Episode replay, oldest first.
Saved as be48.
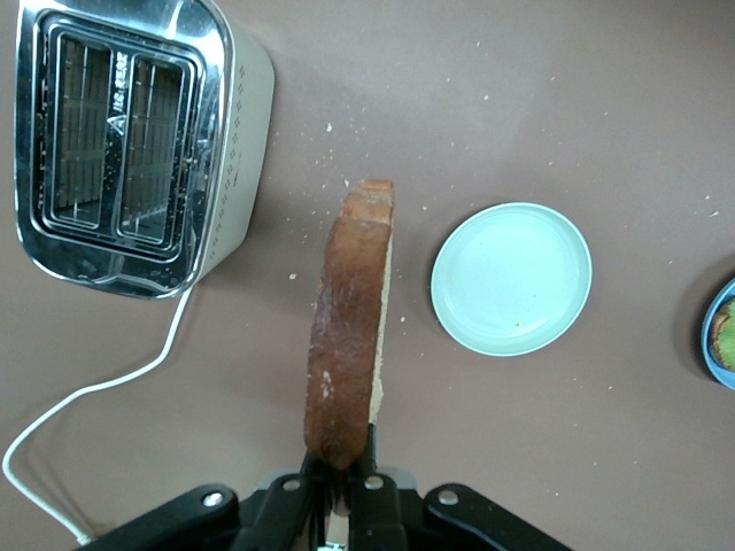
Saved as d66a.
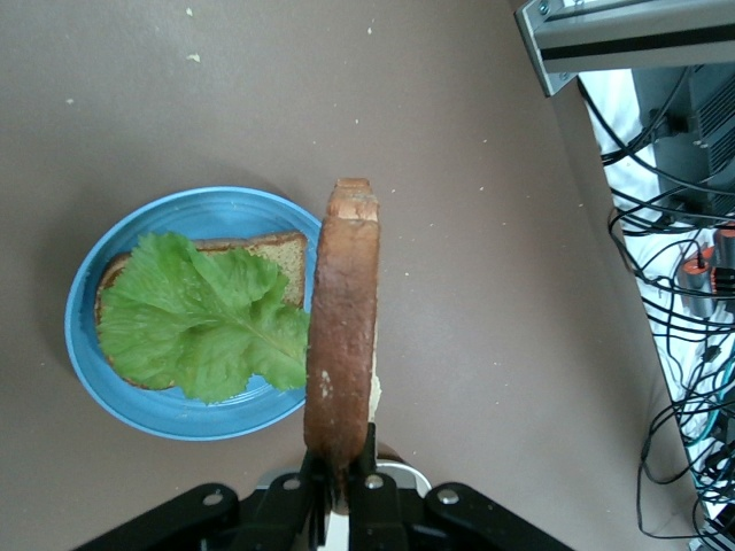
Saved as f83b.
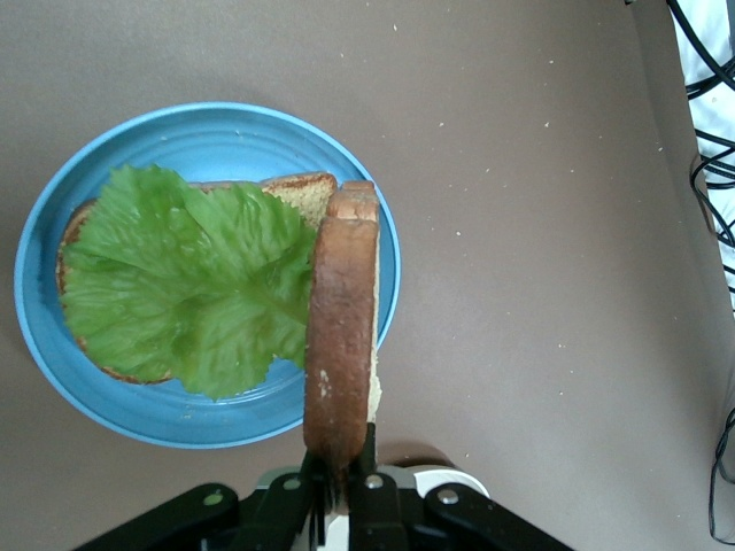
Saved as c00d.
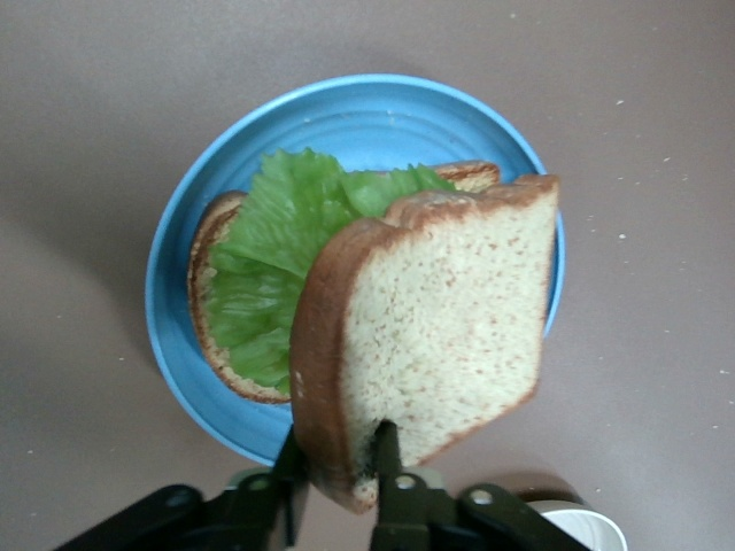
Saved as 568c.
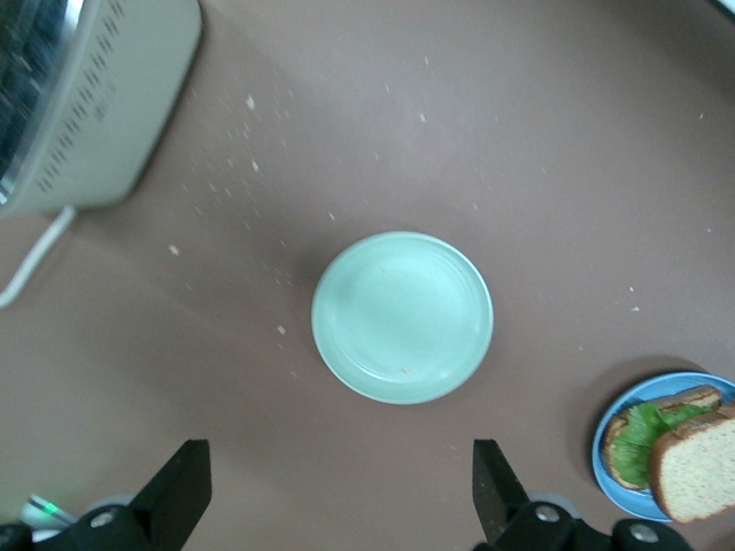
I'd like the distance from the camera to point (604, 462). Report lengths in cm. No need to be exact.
54 centimetres
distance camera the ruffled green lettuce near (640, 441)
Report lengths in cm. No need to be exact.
51 centimetres
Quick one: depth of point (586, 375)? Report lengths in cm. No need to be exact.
53 centimetres
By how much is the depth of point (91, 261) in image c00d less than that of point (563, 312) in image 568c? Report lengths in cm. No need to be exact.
32 centimetres
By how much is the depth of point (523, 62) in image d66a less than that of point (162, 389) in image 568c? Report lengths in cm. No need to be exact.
16 centimetres
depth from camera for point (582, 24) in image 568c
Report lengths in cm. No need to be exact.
44 centimetres
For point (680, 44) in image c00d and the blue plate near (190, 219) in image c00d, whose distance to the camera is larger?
Point (680, 44) in image c00d
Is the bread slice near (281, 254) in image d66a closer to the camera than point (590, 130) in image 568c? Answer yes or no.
Yes
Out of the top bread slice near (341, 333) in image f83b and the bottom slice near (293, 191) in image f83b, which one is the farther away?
The bottom slice
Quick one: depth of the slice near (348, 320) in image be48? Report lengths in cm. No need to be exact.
11 centimetres
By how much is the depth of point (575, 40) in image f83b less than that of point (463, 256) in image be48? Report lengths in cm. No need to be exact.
23 centimetres
